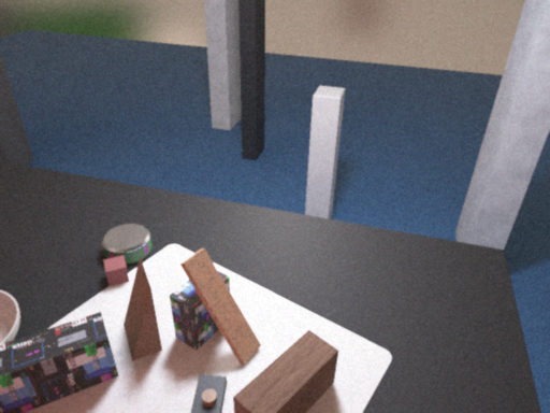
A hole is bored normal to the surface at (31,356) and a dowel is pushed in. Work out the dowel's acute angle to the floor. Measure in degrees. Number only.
90
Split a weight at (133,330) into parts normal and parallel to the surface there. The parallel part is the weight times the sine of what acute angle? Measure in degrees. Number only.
71
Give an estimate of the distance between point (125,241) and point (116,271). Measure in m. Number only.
0.074
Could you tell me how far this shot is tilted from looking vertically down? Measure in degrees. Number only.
57
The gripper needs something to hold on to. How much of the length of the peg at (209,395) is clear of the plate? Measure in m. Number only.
0.010
